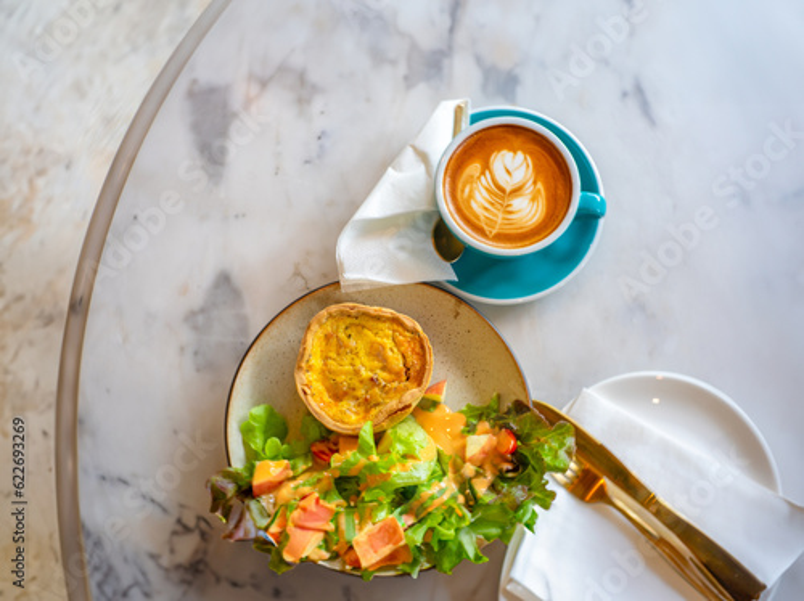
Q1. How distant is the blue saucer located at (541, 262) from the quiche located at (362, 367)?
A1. about 6.2 in

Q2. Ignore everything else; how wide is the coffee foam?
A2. about 3.5 in

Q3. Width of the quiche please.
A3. about 3.9 in

